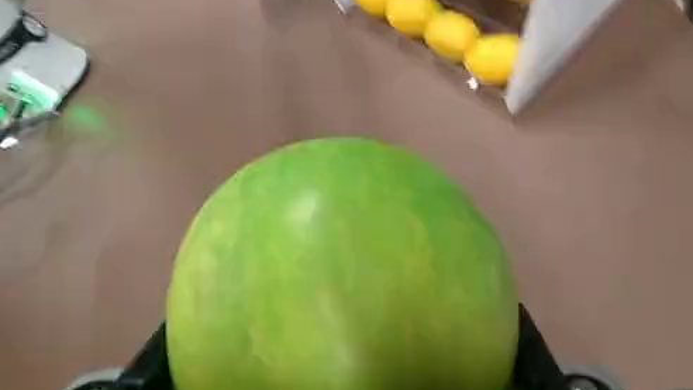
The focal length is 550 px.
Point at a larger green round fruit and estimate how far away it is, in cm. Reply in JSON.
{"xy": [344, 303], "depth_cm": 9.8}
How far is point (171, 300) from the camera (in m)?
0.114
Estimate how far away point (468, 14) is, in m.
0.728
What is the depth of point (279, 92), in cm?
79.2
